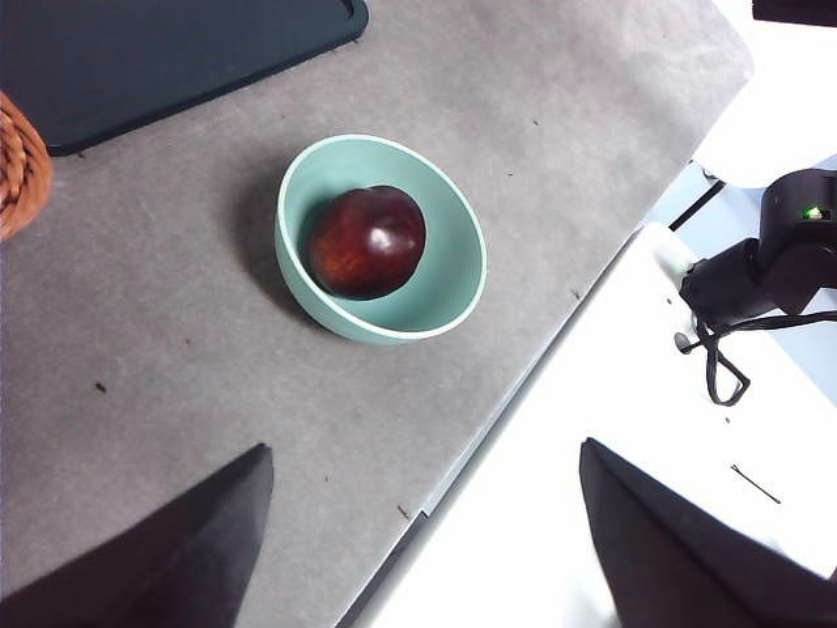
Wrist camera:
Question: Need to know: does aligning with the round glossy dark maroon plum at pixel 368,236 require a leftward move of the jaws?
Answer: yep

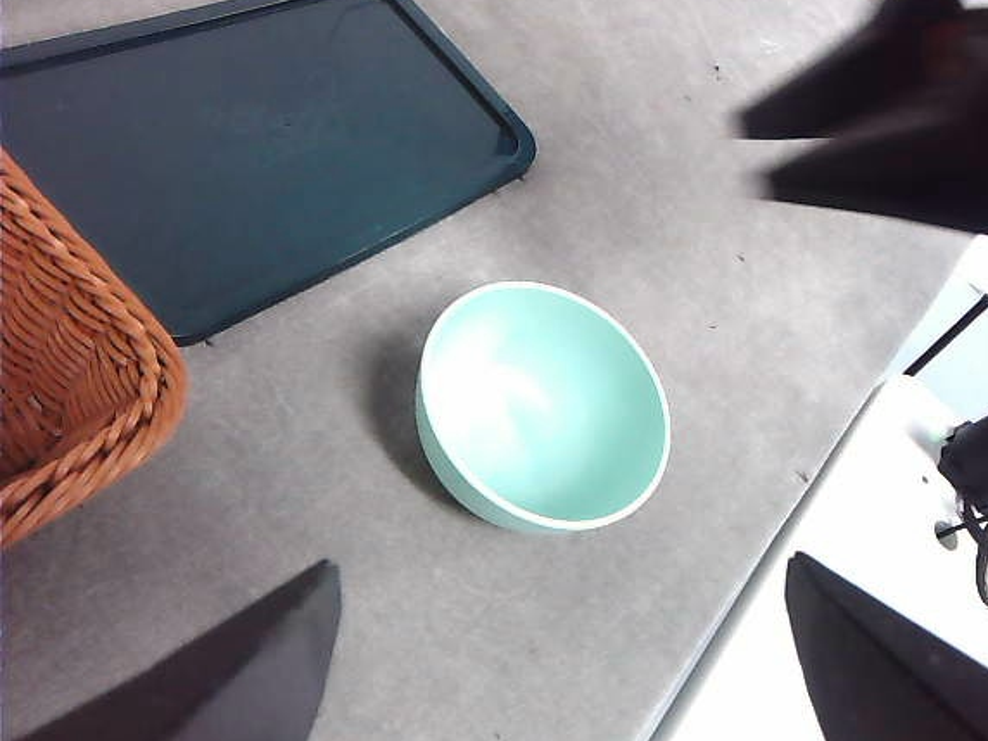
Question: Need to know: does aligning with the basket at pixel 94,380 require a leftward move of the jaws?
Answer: yep

